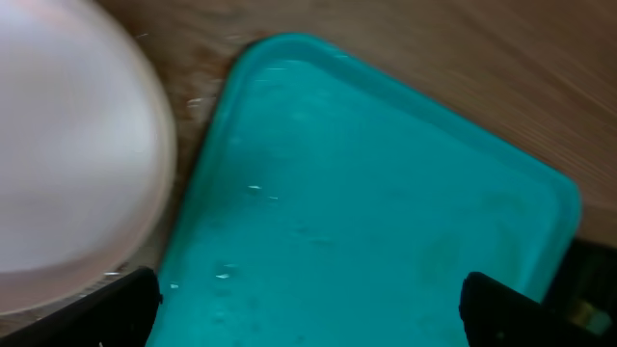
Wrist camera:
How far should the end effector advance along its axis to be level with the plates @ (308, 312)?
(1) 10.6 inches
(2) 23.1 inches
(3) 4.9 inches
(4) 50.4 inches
3
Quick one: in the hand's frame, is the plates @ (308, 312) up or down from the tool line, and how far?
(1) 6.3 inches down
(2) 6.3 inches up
1
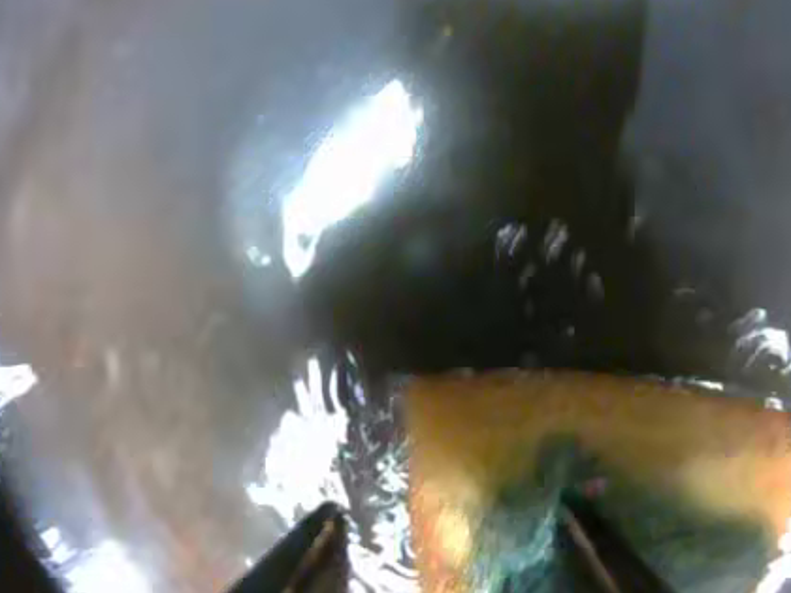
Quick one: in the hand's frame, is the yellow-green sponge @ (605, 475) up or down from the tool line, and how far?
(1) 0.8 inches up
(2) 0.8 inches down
1
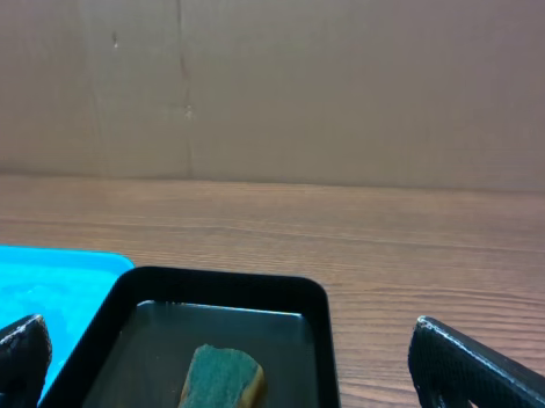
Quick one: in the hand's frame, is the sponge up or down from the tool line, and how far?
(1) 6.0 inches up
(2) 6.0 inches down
2
